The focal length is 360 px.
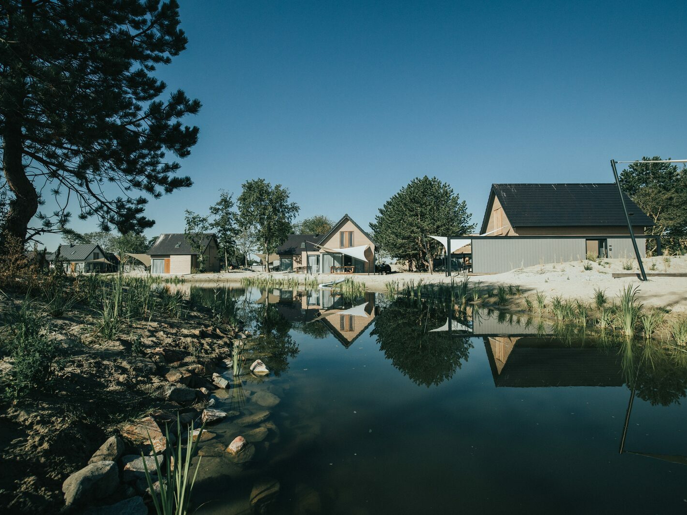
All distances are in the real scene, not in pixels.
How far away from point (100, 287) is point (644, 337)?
901 cm

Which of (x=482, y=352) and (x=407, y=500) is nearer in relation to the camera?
(x=407, y=500)

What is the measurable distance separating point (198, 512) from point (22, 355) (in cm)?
178

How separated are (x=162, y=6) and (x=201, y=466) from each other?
733cm

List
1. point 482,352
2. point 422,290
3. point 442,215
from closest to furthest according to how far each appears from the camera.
point 482,352, point 422,290, point 442,215

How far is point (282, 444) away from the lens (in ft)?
9.34

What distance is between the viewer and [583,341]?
18.8 ft

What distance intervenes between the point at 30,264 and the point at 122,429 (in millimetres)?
3919

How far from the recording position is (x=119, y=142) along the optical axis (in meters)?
6.01

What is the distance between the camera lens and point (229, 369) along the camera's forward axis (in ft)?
16.3

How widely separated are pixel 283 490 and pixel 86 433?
1426 mm

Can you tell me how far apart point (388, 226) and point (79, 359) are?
33.2 m

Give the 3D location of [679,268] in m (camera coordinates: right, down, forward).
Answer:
(12.45, 0.42, 12.74)

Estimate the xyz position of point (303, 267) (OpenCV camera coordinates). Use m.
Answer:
(-3.87, 0.98, 36.19)

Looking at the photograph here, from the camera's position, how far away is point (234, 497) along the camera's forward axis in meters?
2.23

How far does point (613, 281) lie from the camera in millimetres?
9548

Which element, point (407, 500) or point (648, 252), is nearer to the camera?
point (407, 500)

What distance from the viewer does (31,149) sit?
6.07 m

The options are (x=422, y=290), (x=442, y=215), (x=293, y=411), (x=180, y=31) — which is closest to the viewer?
(x=293, y=411)

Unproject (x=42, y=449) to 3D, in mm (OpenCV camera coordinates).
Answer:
(-1747, 1121, 2181)

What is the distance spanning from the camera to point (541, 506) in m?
2.02

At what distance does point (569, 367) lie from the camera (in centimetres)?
446

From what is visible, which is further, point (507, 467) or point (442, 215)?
point (442, 215)
